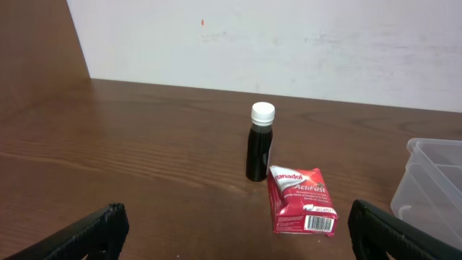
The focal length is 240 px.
the white cap lateral side relative to the gripper: right
forward gap from fingertips along the gripper's axis to the white cap: 21.3 cm
